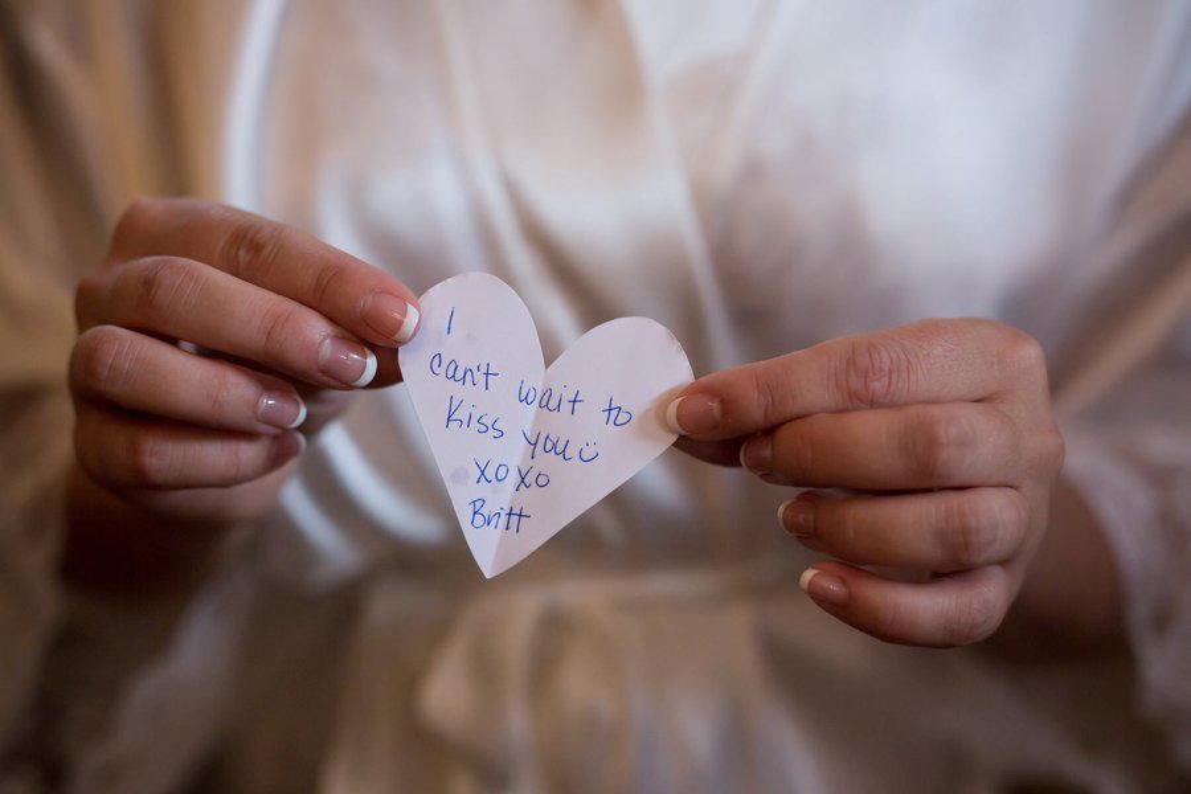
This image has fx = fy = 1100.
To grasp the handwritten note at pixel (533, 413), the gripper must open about 2.1 inches.
